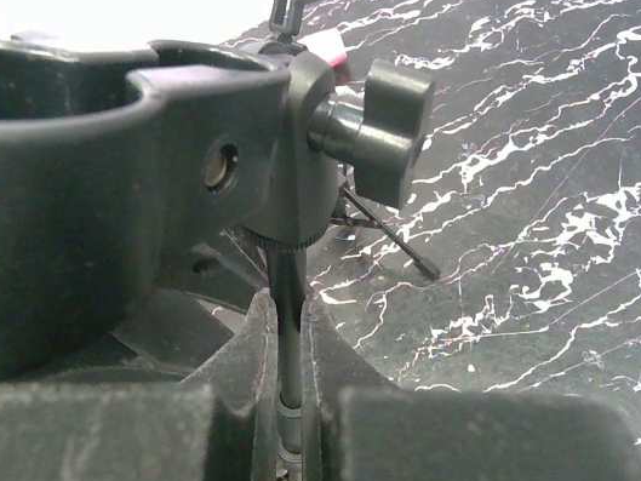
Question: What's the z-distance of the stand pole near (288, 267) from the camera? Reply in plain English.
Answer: Somewhere near 12.8 cm.

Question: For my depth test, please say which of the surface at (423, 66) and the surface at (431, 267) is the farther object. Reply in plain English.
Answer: The surface at (423, 66) sits farther back.

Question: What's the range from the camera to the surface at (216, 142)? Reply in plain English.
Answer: It's 8.6 cm away.

